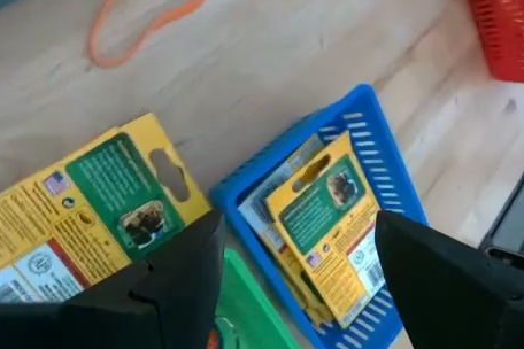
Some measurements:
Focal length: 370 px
Out of the blue bin at 360,342 and the yellow packet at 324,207, the one positioned closer to the gripper's fingertips is the yellow packet.
Since the green basket at 268,342 won't move, the blue bin at 360,342 must go to the left in the image to meet it.
best vertical move in the frame to get away from the green basket at 268,342: up
